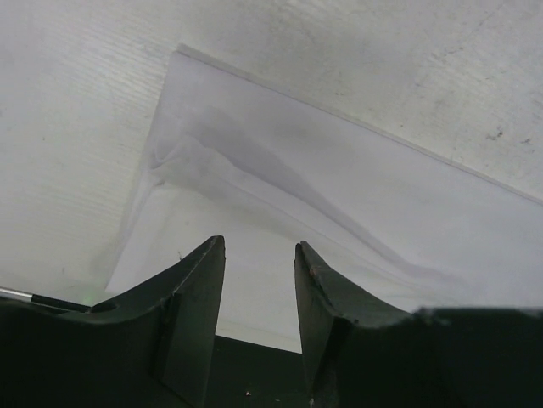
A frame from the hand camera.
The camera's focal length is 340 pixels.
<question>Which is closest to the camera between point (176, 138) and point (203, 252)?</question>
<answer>point (203, 252)</answer>
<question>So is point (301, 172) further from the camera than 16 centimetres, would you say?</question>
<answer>yes</answer>
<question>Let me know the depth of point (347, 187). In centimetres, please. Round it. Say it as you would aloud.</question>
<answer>twenty-four centimetres</answer>
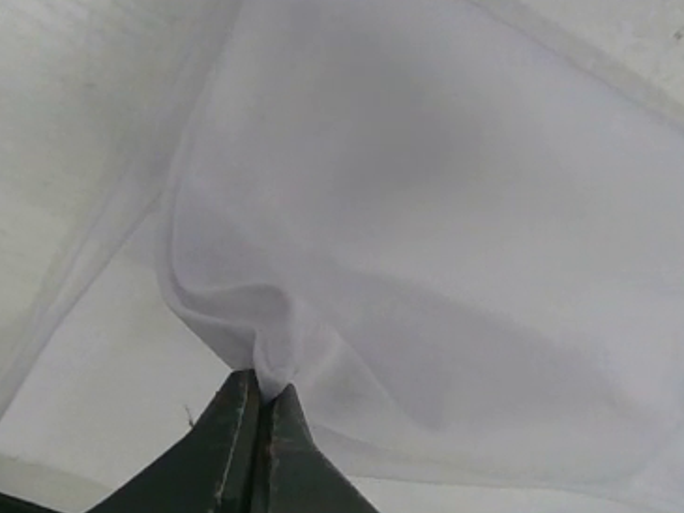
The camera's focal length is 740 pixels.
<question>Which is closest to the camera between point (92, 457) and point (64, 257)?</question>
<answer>point (64, 257)</answer>
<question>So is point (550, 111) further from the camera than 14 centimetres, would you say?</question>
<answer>yes</answer>
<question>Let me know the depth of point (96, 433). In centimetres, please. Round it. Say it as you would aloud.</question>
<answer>twenty-four centimetres</answer>
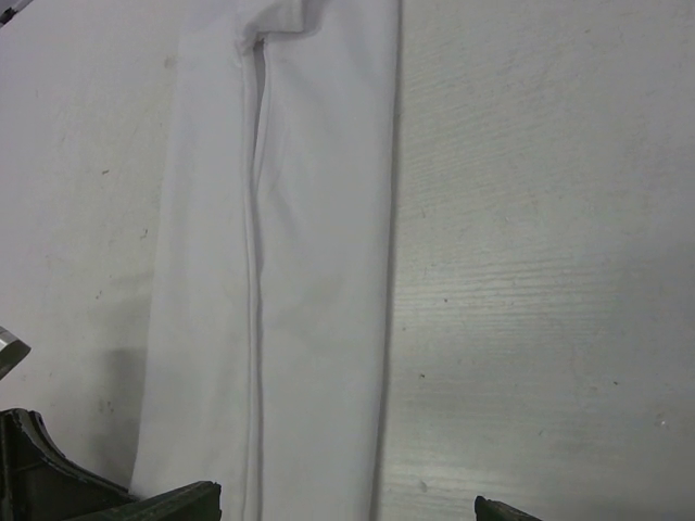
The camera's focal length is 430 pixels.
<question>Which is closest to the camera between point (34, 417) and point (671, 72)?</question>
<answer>point (671, 72)</answer>
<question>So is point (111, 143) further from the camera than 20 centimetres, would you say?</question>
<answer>yes</answer>
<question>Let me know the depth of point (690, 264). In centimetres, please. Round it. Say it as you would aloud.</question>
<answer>sixteen centimetres</answer>
